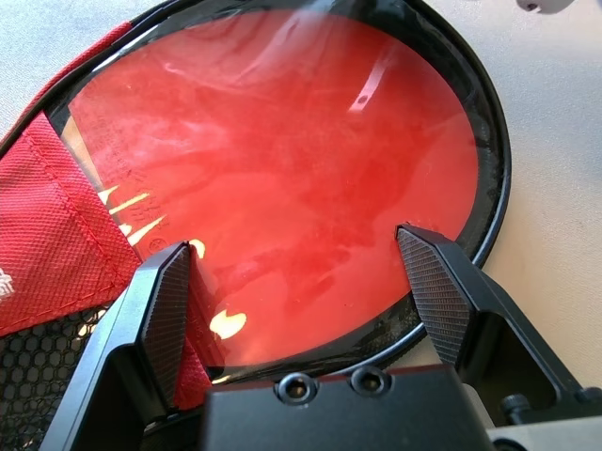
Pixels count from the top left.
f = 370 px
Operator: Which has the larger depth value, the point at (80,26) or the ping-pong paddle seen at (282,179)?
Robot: the point at (80,26)
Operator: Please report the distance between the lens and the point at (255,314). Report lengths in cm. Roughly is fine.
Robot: 12 centimeters
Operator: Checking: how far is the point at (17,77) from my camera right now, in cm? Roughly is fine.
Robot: 17 centimeters
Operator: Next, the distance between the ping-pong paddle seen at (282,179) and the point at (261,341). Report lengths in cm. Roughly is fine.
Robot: 6 centimeters
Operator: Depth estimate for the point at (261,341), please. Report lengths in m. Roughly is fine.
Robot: 0.12 meters
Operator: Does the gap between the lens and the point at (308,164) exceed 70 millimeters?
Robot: yes
